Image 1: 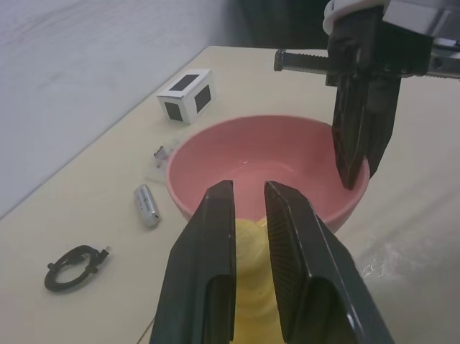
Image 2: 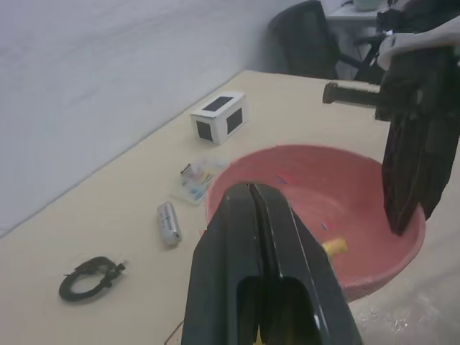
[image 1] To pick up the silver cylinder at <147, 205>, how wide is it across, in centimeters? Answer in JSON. {"estimate_cm": 2.8}
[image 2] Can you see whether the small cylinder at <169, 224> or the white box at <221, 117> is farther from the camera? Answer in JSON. {"estimate": "white box"}
